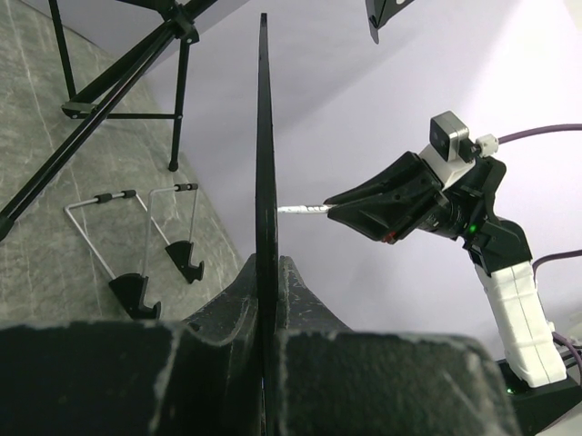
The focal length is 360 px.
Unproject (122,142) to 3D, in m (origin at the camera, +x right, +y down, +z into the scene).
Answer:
(-0.287, -0.134, 0.605)

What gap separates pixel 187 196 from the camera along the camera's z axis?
0.732 meters

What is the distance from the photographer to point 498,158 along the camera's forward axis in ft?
2.530

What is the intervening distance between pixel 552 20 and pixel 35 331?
3.289 ft

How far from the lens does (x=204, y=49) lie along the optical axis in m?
0.846

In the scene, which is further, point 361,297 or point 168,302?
point 361,297

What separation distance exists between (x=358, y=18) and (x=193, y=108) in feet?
1.422

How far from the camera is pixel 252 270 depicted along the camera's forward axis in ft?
0.391

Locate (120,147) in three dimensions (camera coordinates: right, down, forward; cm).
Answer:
(-28.3, -12.2, 59.1)

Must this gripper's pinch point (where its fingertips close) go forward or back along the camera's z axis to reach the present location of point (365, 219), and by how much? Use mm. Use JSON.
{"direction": "forward", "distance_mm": 270}

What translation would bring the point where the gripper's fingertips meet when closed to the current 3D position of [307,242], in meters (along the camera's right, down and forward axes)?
(0.048, 0.036, 0.690)

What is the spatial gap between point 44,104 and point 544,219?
3.091 feet

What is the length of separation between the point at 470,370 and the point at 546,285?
0.923 metres

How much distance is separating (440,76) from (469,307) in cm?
51.8

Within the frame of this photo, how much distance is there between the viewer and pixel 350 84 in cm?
80.1

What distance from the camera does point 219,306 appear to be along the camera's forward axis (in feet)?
0.295

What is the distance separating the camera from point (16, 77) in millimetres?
450

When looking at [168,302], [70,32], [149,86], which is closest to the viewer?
[168,302]

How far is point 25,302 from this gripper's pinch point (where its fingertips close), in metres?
0.288

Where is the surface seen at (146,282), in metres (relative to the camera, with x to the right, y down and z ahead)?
(-0.169, 0.073, 0.420)

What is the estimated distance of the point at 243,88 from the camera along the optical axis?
838 mm

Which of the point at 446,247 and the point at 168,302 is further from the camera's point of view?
the point at 446,247

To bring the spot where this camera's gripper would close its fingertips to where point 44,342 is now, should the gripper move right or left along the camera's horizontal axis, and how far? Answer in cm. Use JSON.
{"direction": "left", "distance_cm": 1.8}

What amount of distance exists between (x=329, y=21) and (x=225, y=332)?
0.874 m

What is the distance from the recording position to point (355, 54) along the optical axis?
79.5 centimetres

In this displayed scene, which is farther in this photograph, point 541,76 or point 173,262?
point 541,76

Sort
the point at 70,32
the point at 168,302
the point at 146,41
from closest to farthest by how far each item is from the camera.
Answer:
1. the point at 146,41
2. the point at 168,302
3. the point at 70,32
